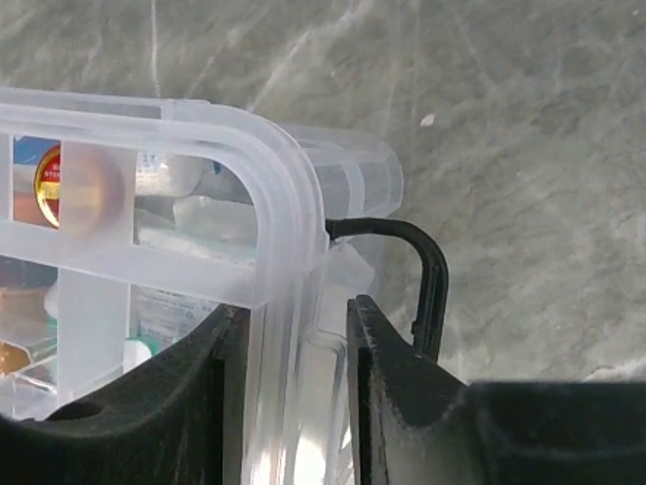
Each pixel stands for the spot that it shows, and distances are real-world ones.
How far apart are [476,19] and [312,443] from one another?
0.168m

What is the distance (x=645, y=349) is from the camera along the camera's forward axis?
8.69 inches

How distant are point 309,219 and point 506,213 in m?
0.124

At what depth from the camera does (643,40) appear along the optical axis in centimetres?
20.4

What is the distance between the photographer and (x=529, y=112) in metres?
0.220

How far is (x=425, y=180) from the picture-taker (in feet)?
0.779

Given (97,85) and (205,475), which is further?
(97,85)

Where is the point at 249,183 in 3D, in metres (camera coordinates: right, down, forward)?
(-0.016, -0.013, 0.129)

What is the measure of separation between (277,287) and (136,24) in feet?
0.642

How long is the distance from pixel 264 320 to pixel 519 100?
14.6cm

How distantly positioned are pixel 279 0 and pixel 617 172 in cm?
15.4

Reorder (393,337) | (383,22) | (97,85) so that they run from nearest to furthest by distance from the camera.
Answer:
1. (393,337)
2. (383,22)
3. (97,85)

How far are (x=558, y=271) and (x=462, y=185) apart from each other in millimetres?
51

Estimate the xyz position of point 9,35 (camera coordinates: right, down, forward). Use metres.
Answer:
(-0.163, -0.107, 0.296)

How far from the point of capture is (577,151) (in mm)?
217

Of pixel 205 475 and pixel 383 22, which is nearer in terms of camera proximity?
pixel 205 475

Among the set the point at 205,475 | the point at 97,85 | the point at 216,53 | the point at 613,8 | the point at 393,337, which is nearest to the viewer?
the point at 205,475

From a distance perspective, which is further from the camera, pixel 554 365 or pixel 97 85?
pixel 97 85

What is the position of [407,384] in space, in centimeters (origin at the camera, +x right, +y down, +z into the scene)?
(1.2, 2.1, 8.4)

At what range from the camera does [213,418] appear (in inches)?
3.41

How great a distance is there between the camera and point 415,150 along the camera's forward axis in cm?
23.7

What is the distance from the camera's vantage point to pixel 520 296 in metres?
0.233

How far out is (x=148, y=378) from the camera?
8.8 cm
